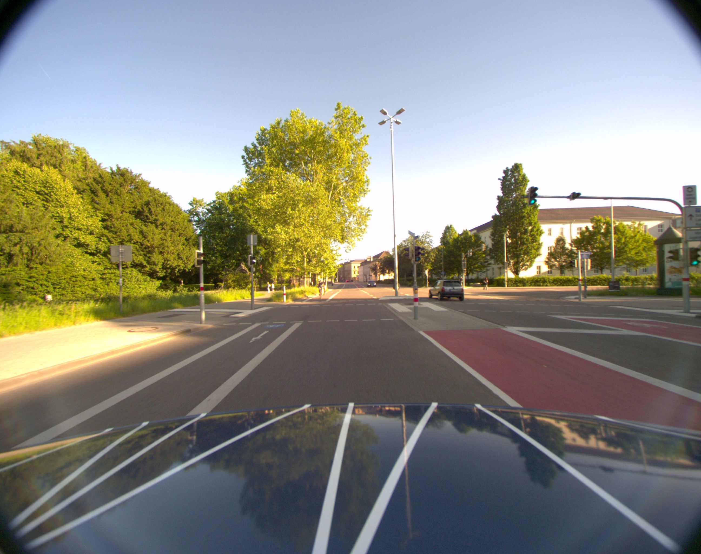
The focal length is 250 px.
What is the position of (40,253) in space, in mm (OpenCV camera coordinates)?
(-23743, -2024, 18749)

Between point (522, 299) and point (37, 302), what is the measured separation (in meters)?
36.1

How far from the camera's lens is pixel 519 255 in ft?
132

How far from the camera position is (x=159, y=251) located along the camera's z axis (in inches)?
1091

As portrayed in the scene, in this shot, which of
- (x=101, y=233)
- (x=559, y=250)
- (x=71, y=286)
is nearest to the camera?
(x=71, y=286)

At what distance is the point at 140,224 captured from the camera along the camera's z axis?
29.2 metres

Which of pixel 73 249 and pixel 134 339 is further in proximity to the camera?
pixel 73 249

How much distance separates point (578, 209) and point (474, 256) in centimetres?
3012

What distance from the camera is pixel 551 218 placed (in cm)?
5229

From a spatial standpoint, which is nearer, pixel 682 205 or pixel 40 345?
pixel 40 345

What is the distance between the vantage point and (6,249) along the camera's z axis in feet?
57.8

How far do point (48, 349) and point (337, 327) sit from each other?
7.79m

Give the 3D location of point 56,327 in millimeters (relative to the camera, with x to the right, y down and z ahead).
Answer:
(-10580, 1703, 8823)

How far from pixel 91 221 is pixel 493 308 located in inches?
1406

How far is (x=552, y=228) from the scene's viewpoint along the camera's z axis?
173 ft

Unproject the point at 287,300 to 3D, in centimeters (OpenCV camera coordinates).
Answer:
(-505, 164, 1934)

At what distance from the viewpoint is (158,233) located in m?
28.4

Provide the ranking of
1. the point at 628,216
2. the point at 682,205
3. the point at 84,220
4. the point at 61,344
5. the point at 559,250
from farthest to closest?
the point at 628,216 → the point at 559,250 → the point at 84,220 → the point at 682,205 → the point at 61,344

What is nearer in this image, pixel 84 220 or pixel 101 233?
pixel 84 220

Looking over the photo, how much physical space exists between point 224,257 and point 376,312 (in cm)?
4200

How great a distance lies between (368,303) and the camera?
637 inches

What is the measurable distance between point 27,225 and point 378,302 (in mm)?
26834

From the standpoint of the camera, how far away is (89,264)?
79.0ft
